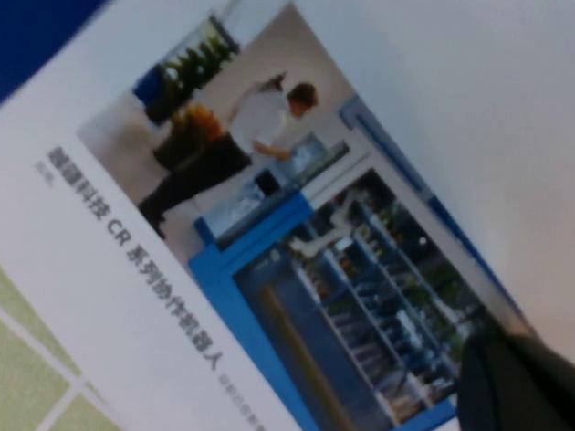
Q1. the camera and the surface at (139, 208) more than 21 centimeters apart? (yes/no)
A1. no

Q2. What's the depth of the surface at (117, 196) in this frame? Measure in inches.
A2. Approximately 5.1 inches.

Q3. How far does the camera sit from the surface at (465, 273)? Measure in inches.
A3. I'd estimate 4.7 inches.

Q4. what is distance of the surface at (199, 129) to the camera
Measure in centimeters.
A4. Estimated at 12.4 centimeters.

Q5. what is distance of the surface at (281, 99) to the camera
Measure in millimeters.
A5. It's 121 millimeters away.

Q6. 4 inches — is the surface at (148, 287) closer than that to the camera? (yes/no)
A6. no

